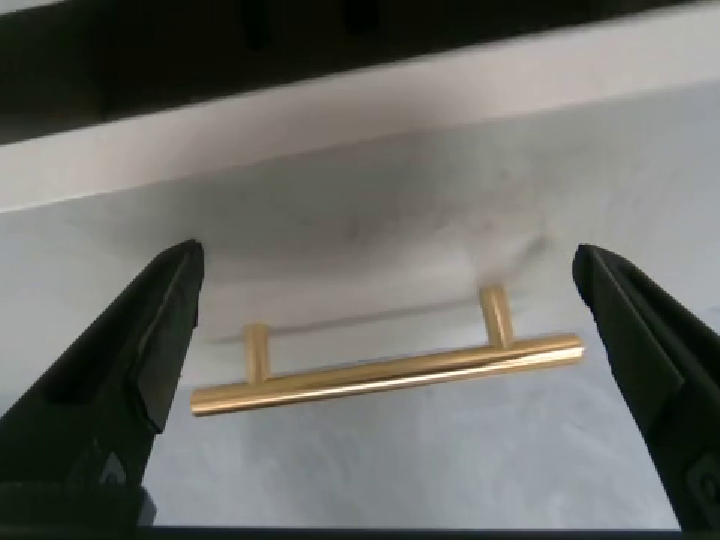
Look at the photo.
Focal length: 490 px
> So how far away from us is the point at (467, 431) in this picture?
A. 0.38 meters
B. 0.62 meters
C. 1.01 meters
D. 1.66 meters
B. 0.62 meters
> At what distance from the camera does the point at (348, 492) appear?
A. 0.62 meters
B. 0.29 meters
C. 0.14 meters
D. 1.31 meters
A. 0.62 meters
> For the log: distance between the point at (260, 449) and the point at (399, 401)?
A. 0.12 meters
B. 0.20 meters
B. 0.20 meters
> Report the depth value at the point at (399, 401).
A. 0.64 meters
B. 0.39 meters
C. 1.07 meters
A. 0.64 meters
